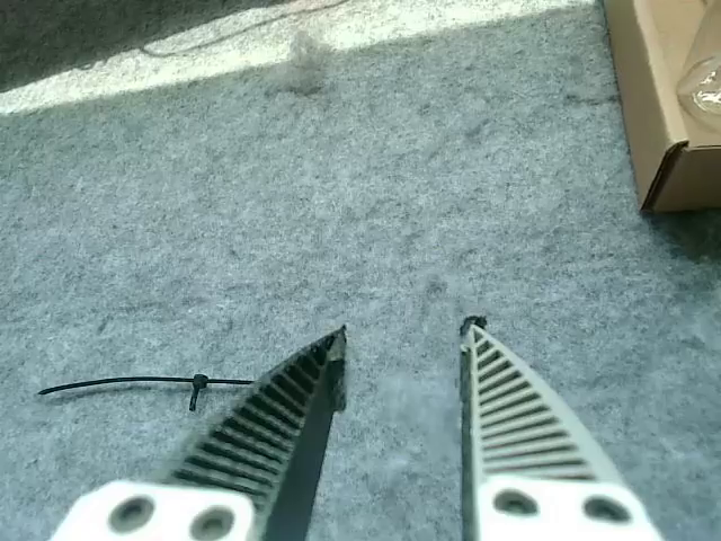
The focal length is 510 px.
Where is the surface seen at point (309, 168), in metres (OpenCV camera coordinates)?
(-0.024, -0.048, 0.241)

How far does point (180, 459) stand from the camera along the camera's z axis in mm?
88

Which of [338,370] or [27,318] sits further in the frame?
[27,318]

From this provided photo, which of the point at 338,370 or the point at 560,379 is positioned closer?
the point at 338,370

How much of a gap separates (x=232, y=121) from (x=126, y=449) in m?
0.165

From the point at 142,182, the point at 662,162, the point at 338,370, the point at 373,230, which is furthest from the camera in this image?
the point at 142,182

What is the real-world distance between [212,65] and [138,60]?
56mm

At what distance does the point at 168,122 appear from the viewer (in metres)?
0.280

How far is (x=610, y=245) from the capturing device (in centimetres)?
19.0

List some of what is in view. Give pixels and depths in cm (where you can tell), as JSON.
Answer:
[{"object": "black zip tie", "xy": [199, 381]}, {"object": "cardboard box", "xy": [659, 124], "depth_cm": 16.7}]

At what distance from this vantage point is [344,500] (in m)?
0.173

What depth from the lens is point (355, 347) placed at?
196 millimetres

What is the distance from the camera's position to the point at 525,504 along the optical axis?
0.077 m

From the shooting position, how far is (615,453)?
0.160m

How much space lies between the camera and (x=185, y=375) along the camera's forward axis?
0.210m

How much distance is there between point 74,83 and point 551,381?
320 mm

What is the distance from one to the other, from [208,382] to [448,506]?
0.102 metres

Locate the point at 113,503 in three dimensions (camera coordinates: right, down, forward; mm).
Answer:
(-37, 34, 75)
